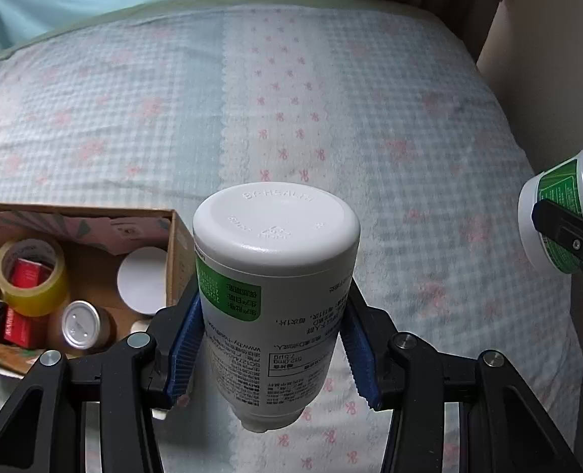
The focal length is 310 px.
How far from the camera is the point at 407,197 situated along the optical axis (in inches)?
14.69

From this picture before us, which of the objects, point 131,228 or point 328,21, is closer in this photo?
point 131,228

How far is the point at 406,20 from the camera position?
1.633 ft

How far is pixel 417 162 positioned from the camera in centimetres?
39.1

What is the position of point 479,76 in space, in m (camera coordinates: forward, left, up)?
(0.489, -0.395, 0.313)

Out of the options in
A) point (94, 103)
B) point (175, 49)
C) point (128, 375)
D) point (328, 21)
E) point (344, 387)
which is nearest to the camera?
point (128, 375)

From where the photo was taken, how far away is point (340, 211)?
89 millimetres

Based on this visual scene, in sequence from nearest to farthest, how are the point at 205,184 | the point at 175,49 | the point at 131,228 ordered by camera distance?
the point at 131,228 → the point at 205,184 → the point at 175,49

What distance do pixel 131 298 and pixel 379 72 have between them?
478mm

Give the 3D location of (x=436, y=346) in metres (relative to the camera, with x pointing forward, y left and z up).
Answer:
(0.317, -0.168, -0.130)

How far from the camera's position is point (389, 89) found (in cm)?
43.1

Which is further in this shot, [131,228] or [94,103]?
[94,103]

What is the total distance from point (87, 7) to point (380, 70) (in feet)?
2.917

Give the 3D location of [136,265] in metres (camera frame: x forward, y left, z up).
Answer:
(0.284, 0.154, -0.032)

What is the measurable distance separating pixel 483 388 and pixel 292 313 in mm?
56

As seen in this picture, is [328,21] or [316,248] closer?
[316,248]

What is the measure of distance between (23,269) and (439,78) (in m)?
0.688

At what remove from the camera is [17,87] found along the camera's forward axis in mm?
402

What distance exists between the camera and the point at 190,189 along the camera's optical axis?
0.358 metres

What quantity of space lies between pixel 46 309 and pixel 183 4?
617mm

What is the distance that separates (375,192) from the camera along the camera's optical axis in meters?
0.374

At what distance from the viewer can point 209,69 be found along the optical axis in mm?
424

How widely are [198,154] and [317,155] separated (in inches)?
6.01
